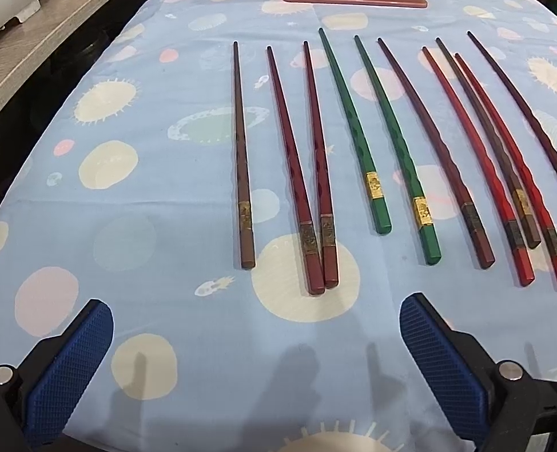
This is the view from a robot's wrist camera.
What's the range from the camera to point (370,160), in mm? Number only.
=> 209
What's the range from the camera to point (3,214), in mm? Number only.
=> 211
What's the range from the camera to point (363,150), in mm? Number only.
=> 216
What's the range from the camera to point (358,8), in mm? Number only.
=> 340
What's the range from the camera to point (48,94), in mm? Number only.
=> 509
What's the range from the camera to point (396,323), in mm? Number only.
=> 158
